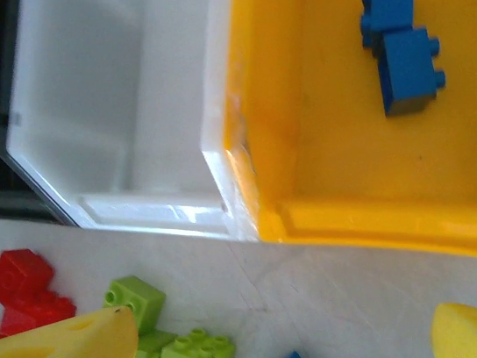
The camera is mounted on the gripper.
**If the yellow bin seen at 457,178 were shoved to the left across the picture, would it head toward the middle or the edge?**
The middle

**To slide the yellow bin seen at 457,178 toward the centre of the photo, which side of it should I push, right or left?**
Right

